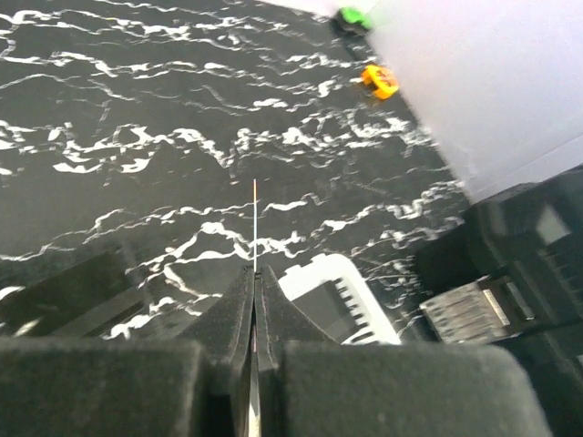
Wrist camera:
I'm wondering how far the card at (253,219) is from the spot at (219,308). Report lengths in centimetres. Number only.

30.1

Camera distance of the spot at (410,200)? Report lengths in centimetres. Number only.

59.4

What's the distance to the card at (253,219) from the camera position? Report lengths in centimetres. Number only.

39.7

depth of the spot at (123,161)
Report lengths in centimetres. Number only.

34.0

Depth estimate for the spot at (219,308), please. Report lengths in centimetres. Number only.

9.8

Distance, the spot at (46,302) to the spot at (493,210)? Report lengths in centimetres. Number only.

42.6

